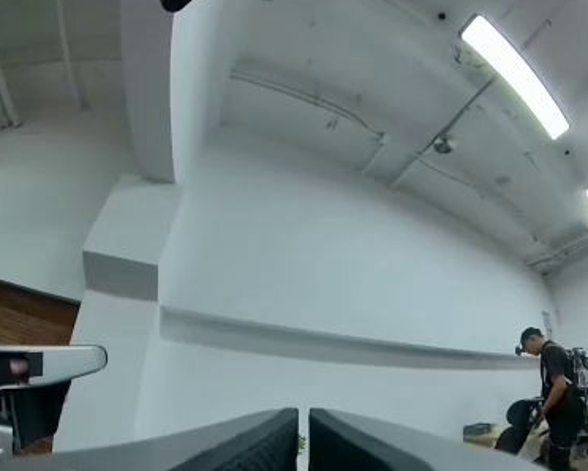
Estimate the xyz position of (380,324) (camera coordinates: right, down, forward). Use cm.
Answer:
(57.8, 58.0, 145.4)

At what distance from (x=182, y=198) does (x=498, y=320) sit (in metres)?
3.091

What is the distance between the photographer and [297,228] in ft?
5.462

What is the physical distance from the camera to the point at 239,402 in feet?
3.541

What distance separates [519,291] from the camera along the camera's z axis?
2.472m

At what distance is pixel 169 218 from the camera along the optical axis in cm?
119.8

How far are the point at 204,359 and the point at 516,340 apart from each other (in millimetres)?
3193

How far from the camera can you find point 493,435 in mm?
1171

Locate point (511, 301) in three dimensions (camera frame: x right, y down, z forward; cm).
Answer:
(272.0, 68.2, 227.0)

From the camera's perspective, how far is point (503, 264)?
8.543 feet

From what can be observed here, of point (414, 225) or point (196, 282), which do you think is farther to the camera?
point (414, 225)

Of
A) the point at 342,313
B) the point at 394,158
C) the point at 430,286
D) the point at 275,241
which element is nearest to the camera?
the point at 342,313

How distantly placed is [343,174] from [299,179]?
0.487 m

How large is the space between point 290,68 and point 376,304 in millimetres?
1952

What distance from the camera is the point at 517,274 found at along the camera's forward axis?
268.7cm

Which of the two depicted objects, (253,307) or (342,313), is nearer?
(253,307)

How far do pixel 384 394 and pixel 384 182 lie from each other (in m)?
1.942

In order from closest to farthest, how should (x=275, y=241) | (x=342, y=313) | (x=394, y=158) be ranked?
(x=342, y=313) < (x=275, y=241) < (x=394, y=158)

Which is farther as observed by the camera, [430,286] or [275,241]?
[430,286]

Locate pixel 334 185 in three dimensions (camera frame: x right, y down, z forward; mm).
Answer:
(339, -429, 2052)

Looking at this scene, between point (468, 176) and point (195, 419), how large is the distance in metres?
3.219

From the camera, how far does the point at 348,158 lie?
2.223m

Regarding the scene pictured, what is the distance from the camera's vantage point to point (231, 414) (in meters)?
1.028
